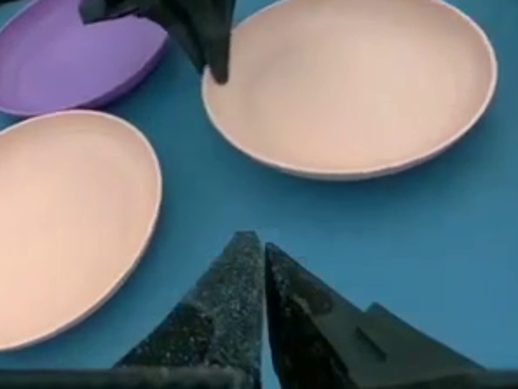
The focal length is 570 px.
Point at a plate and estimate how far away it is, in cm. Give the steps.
Position in the image: (353, 74)
Edge pixels: (203, 81), (496, 81)
Size in pixels = 496 - 203 = 293 px
True size ~ 19.3 cm
Depth = focal length * true size / size in pixels = 570 * 19.3 / 293 = 37.5 cm
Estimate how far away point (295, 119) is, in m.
0.397
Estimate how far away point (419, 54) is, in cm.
39.7
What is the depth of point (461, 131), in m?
0.323
